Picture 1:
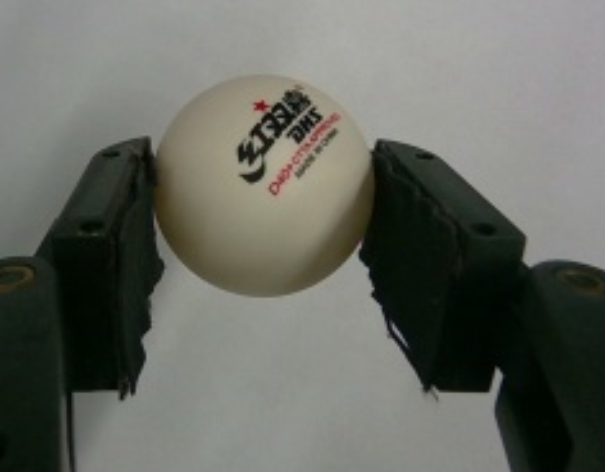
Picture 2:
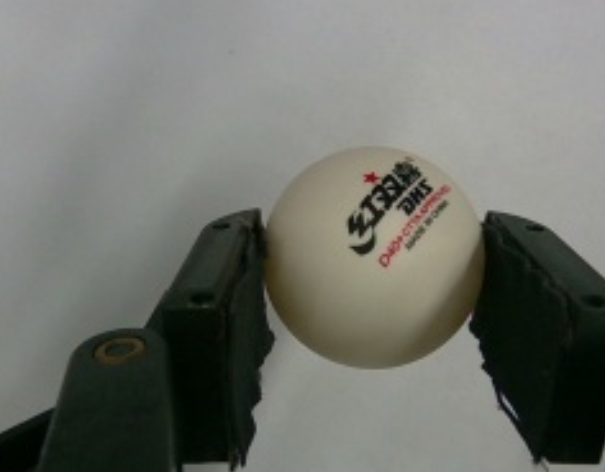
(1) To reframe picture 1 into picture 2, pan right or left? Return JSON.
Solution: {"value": "left"}
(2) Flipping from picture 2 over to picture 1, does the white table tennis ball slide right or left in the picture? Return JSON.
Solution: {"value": "left"}
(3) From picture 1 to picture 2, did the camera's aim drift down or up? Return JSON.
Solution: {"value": "up"}
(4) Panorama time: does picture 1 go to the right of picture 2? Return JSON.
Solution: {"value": "yes"}
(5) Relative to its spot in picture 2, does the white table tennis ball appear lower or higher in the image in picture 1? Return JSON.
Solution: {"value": "higher"}
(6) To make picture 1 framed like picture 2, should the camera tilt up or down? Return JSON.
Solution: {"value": "up"}
